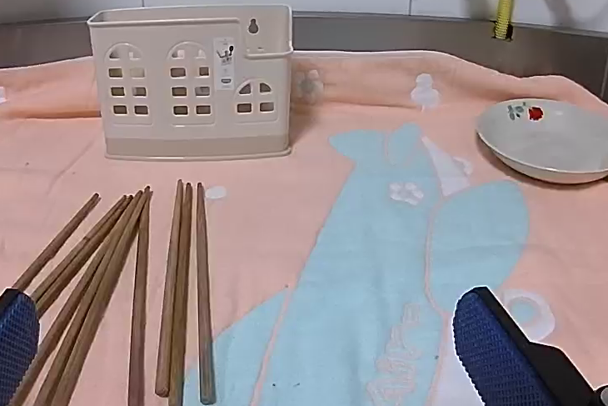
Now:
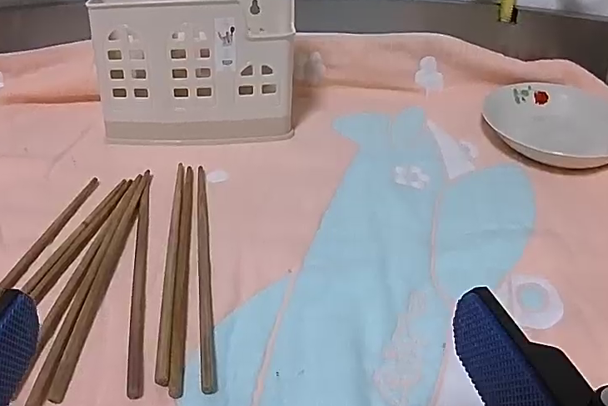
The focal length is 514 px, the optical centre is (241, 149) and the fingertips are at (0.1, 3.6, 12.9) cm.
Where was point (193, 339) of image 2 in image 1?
[192, 352]
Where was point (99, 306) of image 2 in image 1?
[100, 319]
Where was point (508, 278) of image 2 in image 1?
[500, 292]
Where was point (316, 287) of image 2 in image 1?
[312, 301]
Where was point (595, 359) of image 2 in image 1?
[589, 367]
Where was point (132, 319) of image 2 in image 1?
[132, 332]
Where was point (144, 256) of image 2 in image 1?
[144, 271]
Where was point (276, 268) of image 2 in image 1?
[273, 283]
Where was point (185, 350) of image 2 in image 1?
[184, 362]
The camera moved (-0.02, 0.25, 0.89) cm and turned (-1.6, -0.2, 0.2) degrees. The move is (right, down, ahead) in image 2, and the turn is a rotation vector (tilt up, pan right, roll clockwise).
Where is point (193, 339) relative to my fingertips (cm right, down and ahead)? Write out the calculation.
In image 1: (192, 352)
Lens distortion: too large to triangulate
Depth ≈ 28.6 cm
Right of the camera ≈ -2.8 cm
Down from the camera ≈ 11.1 cm
From the fingertips = (right, down, depth) - fingertips = (-2.8, 11.1, 28.6) - (0.1, 3.6, 12.9) = (-2.9, 7.5, 15.7) cm
Between the fingers? no
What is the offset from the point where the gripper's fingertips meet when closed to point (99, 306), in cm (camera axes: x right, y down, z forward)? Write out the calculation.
In image 1: (100, 319)
Lens distortion: too large to triangulate
Depth ≈ 30.9 cm
Right of the camera ≈ -9.1 cm
Down from the camera ≈ 10.0 cm
From the fingertips = (right, down, depth) - fingertips = (-9.1, 10.0, 30.9) - (0.1, 3.6, 12.9) = (-9.2, 6.4, 18.0) cm
Between the fingers? no
